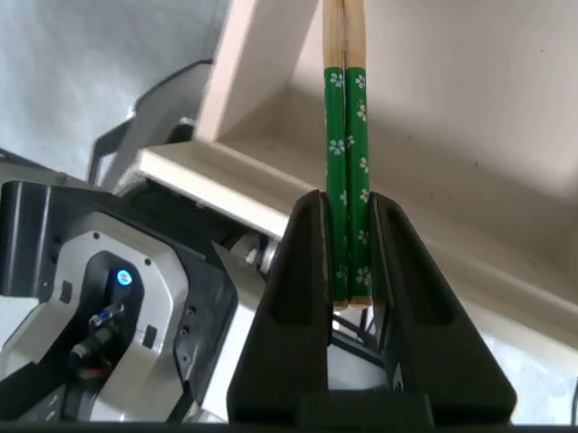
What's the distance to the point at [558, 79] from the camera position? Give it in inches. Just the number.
13.7

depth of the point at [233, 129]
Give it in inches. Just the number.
13.8

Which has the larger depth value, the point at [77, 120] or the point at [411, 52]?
point at [77, 120]

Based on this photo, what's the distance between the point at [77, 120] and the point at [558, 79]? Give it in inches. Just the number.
40.0

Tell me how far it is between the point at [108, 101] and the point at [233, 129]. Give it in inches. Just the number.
28.7

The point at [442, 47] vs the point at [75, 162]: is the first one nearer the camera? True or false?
true

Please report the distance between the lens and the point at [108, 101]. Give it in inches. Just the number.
37.3

